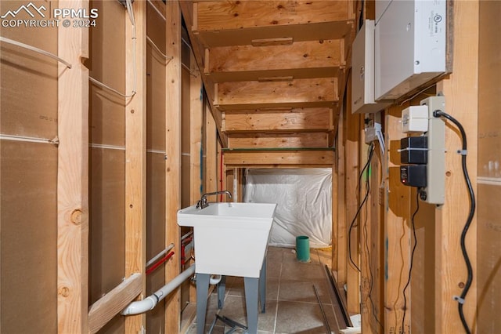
The physical length of the white electrical panel box @ <364, 71> comes to roughly 1.3 feet.
In the real world, the longest dimension of the horizontal wood framing board @ <275, 33> is about 2.8 feet.
Of the white pvc pipe @ <158, 294> and the horizontal wood framing board @ <275, 33>, the one in front from the camera's view is the white pvc pipe.
